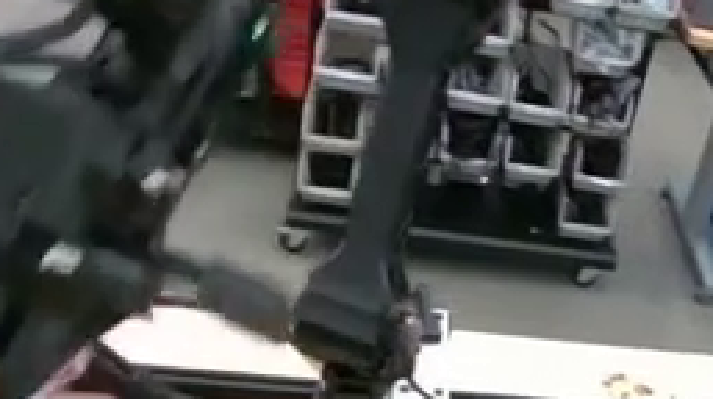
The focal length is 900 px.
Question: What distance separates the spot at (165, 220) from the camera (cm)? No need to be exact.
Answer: 39 cm

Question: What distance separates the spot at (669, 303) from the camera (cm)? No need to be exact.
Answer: 246 cm

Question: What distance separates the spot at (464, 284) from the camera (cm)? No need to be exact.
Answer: 244 cm

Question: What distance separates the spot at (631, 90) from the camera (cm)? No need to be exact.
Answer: 224 cm

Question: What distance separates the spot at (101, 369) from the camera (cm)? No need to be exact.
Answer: 72 cm

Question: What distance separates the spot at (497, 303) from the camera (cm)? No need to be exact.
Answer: 238 cm

